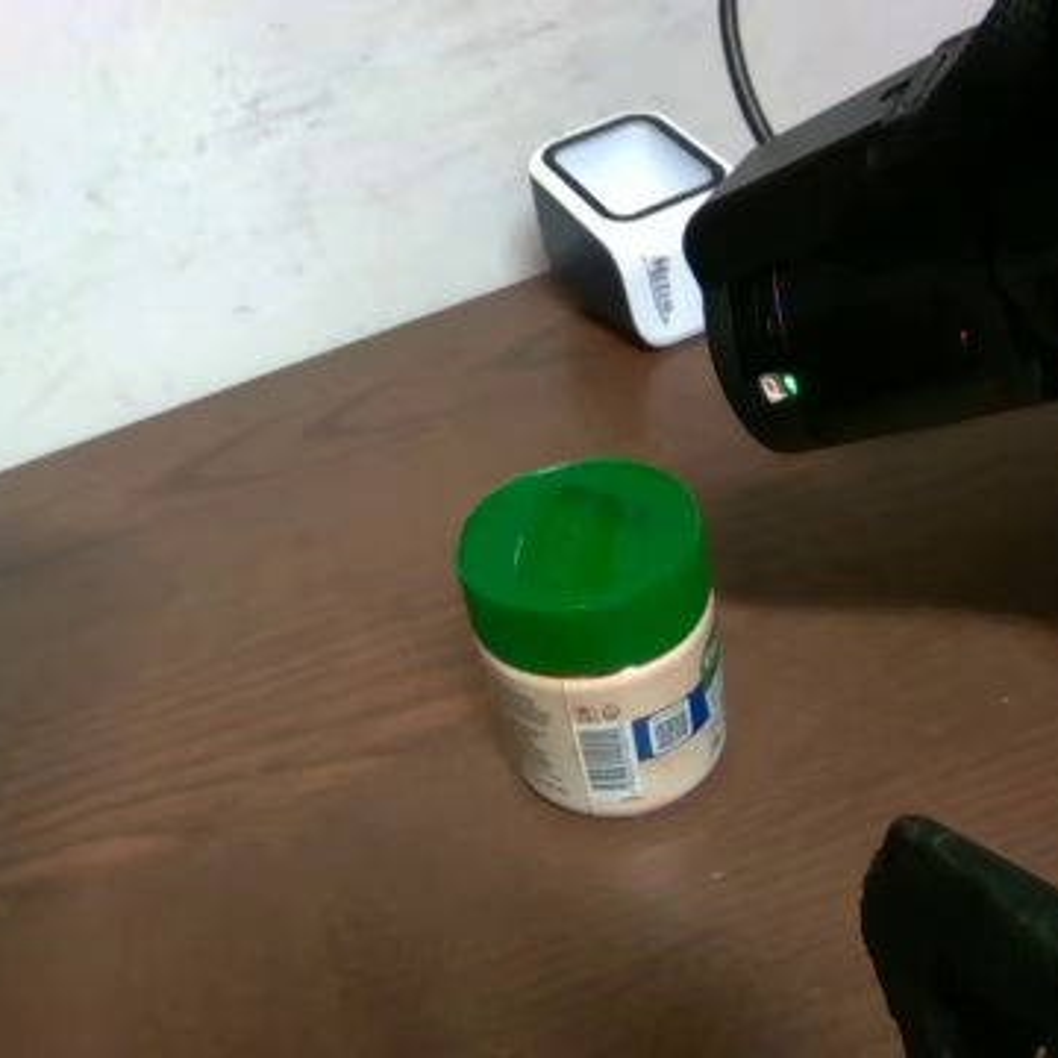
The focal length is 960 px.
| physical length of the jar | 0.100 m |
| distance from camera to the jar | 0.248 m |
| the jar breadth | 0.062 m |
